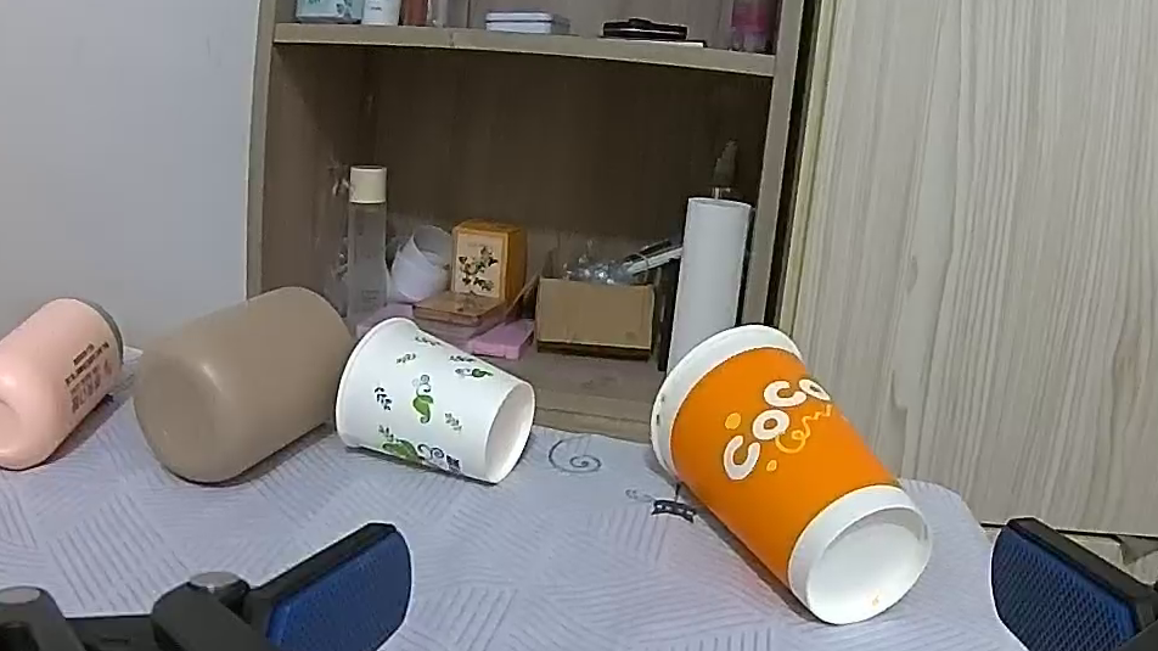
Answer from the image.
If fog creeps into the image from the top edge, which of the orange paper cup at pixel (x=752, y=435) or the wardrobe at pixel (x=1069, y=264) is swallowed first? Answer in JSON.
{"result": "the wardrobe"}
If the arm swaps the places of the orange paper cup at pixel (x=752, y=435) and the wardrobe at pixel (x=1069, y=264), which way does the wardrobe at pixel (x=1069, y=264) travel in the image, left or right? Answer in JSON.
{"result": "left"}
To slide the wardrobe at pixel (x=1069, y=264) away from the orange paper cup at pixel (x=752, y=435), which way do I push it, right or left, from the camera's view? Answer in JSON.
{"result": "right"}
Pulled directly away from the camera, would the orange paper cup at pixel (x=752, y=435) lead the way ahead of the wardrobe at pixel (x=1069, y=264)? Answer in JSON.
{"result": "no"}
